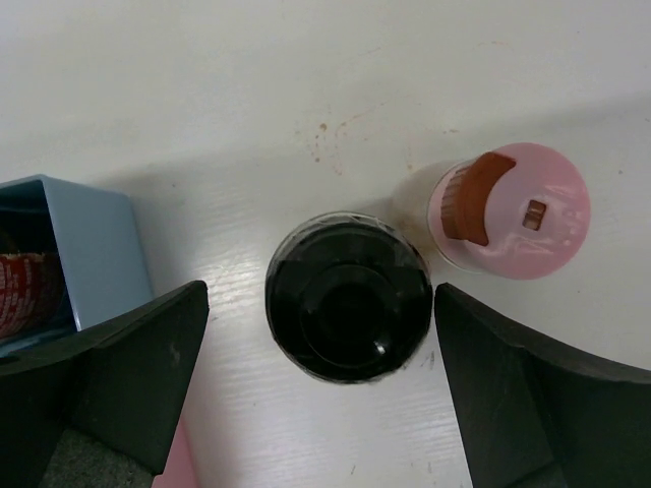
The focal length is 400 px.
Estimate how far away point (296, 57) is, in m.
0.237
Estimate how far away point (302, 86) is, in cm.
23.8
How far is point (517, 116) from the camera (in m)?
0.238
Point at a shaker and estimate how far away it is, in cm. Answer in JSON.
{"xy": [509, 208], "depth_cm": 13.2}
